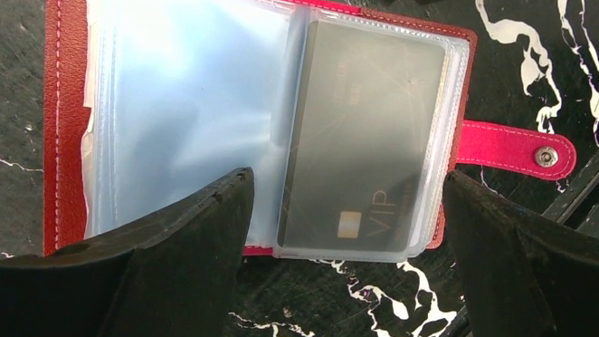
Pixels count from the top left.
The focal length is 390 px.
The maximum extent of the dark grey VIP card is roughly 9 cm.
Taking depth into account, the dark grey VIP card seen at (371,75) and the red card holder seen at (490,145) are 8 cm apart.
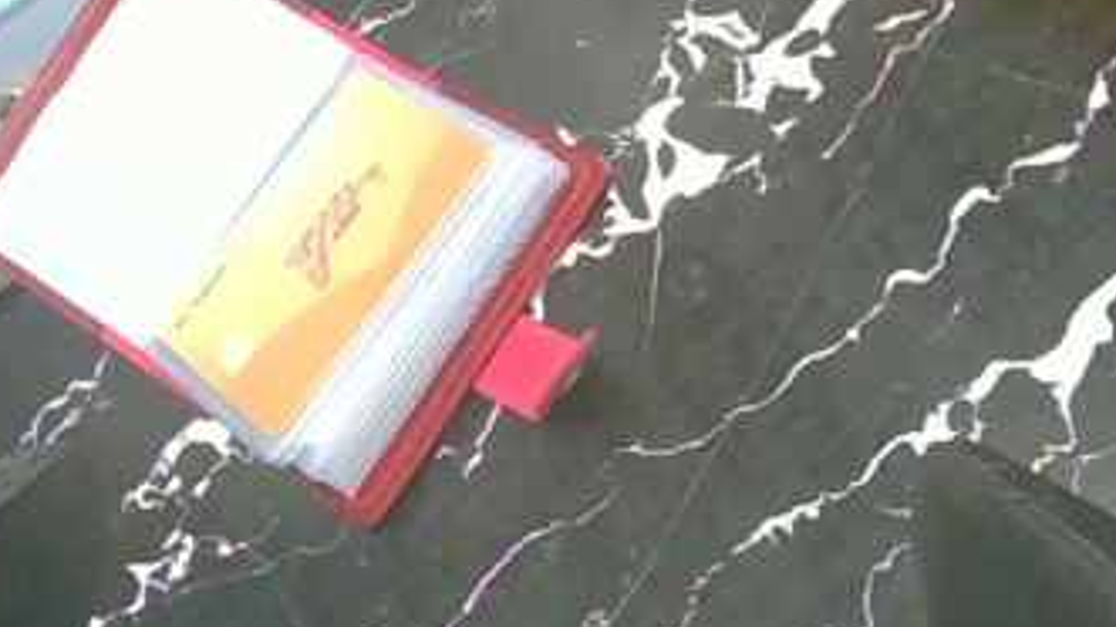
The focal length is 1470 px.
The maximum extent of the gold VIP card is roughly 9 cm.
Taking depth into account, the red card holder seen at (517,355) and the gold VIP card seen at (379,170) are 6 cm apart.
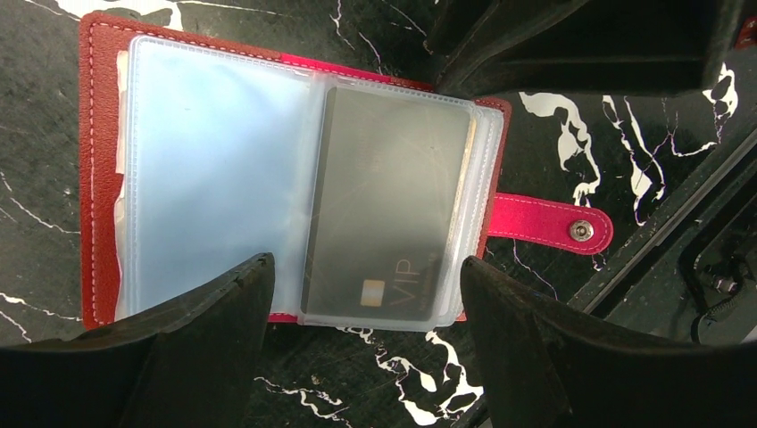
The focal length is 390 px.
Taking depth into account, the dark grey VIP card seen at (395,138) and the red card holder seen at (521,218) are 8 cm apart.
